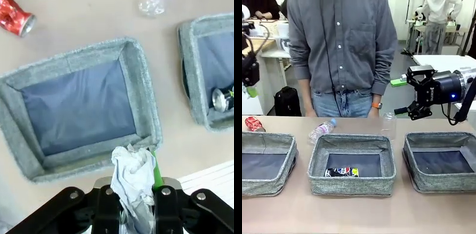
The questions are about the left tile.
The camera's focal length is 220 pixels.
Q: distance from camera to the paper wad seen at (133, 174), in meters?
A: approx. 0.111 m
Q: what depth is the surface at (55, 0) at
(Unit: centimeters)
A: approx. 38.7 cm
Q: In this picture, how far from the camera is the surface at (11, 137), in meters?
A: approx. 0.381 m
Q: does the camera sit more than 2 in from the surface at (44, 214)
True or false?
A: true
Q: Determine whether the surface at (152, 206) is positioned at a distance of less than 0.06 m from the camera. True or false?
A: false
